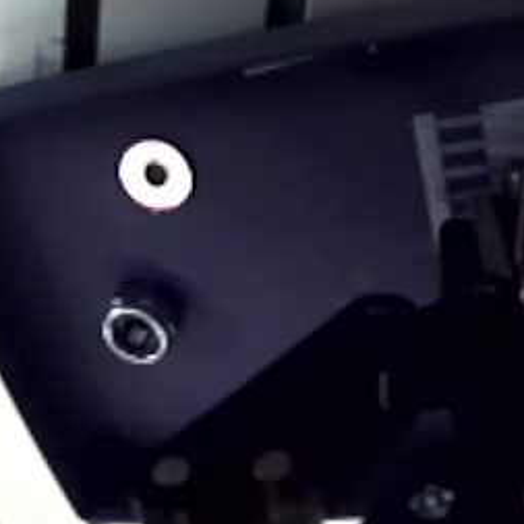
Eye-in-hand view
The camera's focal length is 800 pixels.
From the point of view of a person staring straight into this camera, is the small washer at 154,166 toward their left or right?
=> right
Would the centre of the photo get closer to the small washer at 154,166 if the small washer at 154,166 were nudged slightly rightward?
=> yes
